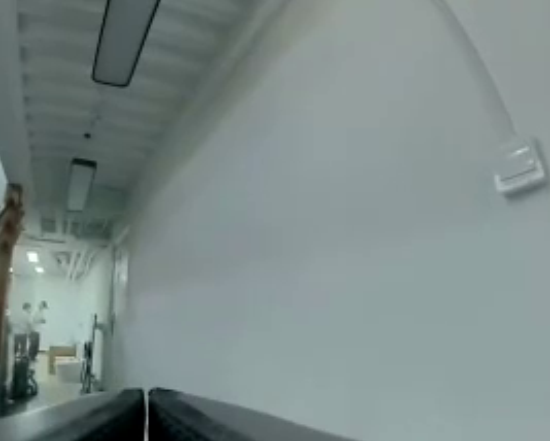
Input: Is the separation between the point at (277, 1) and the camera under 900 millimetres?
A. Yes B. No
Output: B
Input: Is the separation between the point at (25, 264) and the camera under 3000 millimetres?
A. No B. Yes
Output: A
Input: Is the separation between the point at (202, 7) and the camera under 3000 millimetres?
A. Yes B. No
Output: A
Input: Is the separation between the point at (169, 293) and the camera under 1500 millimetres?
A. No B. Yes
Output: A
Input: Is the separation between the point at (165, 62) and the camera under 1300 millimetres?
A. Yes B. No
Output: B
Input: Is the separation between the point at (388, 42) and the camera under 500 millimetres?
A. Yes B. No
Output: B
